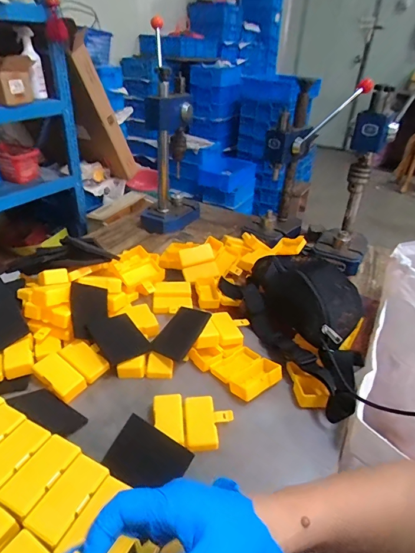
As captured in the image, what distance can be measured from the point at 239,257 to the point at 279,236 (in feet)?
0.64

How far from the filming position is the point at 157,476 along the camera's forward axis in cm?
44.5

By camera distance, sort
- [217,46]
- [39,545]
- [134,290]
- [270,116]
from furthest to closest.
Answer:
[217,46] > [270,116] > [134,290] > [39,545]

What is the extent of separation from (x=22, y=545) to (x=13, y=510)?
1.33 inches

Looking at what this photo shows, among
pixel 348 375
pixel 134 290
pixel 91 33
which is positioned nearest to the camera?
pixel 348 375

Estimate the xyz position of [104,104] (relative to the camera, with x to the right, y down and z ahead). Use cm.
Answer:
(-42.1, -70.6, 149.6)

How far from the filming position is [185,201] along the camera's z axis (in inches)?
45.35

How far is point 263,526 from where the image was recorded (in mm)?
236

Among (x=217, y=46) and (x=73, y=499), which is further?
(x=217, y=46)

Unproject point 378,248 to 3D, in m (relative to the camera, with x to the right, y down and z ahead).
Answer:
(0.498, -0.082, 1.066)

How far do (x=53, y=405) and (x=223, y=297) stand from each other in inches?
14.62

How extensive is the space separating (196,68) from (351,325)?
1966 millimetres

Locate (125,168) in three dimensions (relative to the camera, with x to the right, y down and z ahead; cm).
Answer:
(-40.2, -52.9, 178.6)

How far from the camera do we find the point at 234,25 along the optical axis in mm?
2394

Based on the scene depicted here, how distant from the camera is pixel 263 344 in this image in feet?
2.21

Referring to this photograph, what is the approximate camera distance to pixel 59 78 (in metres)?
1.35

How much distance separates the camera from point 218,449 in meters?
0.50

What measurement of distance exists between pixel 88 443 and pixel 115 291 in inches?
11.42

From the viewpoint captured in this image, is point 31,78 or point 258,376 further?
point 31,78

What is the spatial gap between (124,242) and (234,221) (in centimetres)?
34.3

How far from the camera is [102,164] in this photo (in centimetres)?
173.5

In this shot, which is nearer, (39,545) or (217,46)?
(39,545)

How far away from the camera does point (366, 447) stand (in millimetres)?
480
